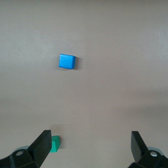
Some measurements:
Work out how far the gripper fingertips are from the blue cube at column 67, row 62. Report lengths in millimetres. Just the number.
385
